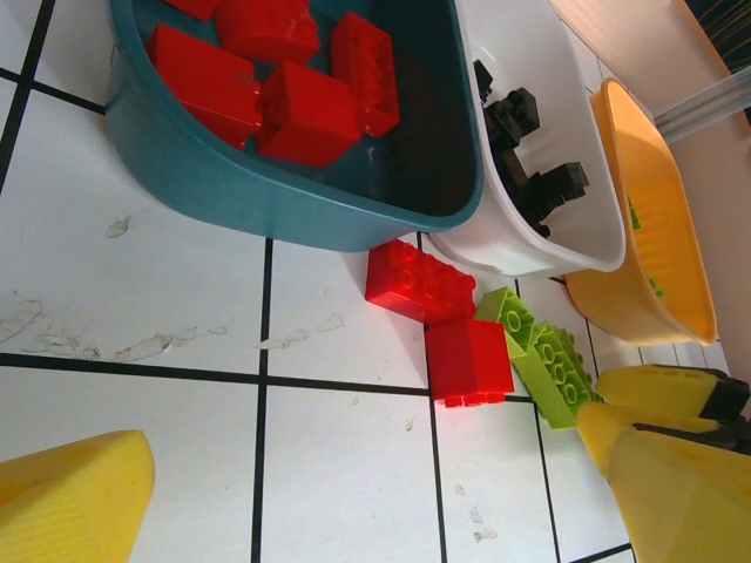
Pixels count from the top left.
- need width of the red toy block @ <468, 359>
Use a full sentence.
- To fit around the red toy block @ <468, 359>, the fingers should spread 1.7 inches.
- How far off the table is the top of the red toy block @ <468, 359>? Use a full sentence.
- The top of the red toy block @ <468, 359> is 1.2 inches above the table.
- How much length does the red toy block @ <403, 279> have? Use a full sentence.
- Physically, the red toy block @ <403, 279> is about 2.5 inches in length.
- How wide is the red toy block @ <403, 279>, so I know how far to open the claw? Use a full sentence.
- The red toy block @ <403, 279> has a width of 1.4 inches.
